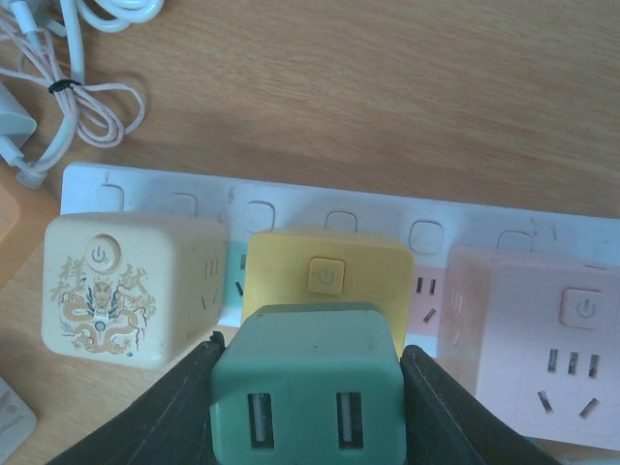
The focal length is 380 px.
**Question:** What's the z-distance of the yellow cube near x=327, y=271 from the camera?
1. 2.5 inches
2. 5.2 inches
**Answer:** 2

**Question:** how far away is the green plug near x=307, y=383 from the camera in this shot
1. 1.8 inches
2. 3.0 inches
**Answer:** 2

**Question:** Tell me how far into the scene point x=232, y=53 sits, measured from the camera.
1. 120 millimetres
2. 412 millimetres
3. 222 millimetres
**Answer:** 3

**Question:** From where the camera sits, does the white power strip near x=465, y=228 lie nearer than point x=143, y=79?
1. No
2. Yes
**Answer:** 2

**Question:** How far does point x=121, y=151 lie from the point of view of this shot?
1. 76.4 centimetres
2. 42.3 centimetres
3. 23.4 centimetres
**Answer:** 3

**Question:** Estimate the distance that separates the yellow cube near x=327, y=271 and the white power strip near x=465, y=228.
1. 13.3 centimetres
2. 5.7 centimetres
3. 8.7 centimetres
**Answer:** 3

